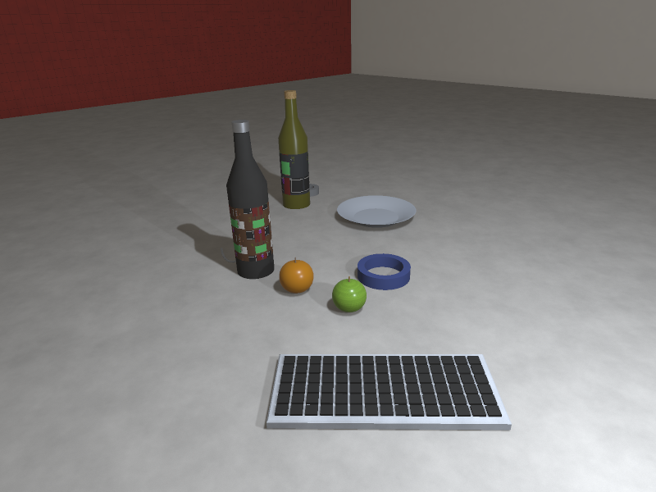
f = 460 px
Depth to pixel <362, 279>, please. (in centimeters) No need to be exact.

88 cm

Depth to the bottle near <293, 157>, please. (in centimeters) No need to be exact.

119 cm

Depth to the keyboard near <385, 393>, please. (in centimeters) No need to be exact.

61 cm

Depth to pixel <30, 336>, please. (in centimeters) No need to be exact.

76 cm

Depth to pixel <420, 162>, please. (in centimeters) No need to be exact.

162 cm

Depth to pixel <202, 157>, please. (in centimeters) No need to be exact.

174 cm

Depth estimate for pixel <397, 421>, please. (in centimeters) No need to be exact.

57 cm

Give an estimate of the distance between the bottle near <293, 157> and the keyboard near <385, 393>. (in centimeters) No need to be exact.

73 cm

